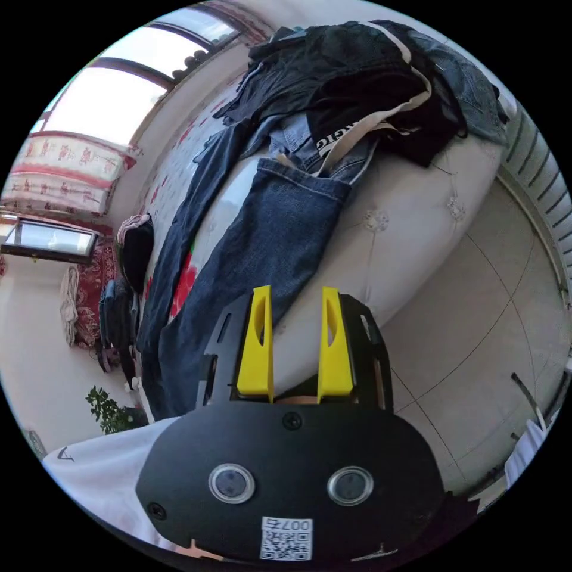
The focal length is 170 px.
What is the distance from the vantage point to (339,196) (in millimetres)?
193

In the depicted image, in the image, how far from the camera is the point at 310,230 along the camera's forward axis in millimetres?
223

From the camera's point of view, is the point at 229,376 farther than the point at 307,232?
No

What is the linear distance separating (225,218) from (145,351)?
59.1 cm

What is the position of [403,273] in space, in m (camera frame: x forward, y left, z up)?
(0.175, -0.145, 0.022)

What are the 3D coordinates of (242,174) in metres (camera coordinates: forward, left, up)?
(0.359, 0.106, 0.298)

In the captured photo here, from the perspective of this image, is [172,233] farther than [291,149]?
Yes

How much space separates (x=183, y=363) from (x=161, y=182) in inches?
51.46

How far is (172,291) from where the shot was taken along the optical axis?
0.486 metres

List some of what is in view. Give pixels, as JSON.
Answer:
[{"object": "jeans", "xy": [262, 232]}]

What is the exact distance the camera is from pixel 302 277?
237mm

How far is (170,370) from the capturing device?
462 mm

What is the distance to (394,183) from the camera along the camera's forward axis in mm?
175

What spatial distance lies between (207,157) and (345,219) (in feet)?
1.862

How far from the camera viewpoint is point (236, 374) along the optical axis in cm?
6.5

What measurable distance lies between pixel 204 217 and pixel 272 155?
0.883 feet

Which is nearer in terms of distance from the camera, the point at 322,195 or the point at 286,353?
the point at 322,195

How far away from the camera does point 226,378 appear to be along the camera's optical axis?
0.063 meters
